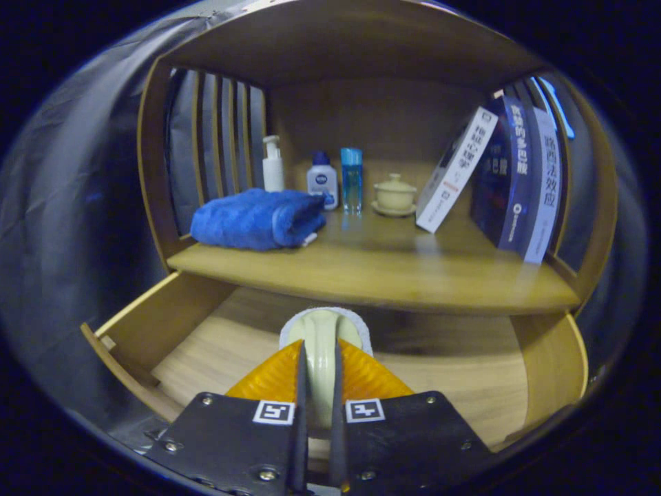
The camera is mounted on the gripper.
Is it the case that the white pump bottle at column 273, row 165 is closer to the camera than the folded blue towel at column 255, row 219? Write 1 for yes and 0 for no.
0
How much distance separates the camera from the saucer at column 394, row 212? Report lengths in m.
Along the camera's viewing axis, the saucer at column 394, row 212 is 0.376 m out.
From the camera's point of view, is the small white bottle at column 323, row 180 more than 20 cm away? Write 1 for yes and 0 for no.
1
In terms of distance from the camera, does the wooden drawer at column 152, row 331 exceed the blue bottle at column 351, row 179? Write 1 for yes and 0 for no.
0
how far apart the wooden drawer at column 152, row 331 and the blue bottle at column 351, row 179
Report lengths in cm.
The blue bottle at column 351, row 179 lies at a distance from the wooden drawer at column 152, row 331 of about 42.0 cm.
